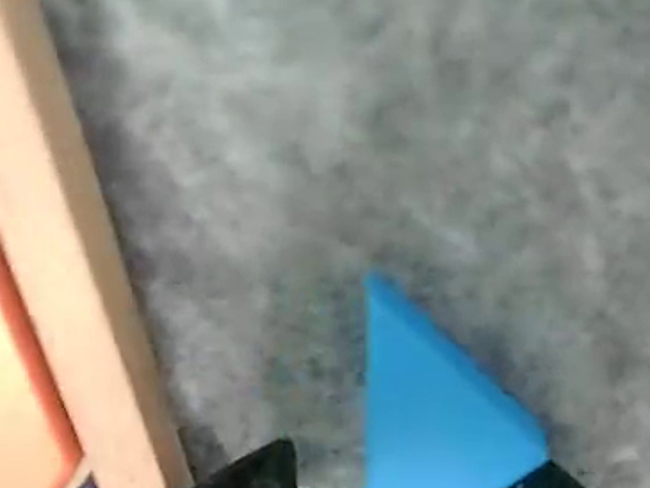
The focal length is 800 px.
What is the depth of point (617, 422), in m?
0.12
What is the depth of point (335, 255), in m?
0.10
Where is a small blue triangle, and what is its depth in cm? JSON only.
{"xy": [435, 424], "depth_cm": 11.1}
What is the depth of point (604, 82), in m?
0.09
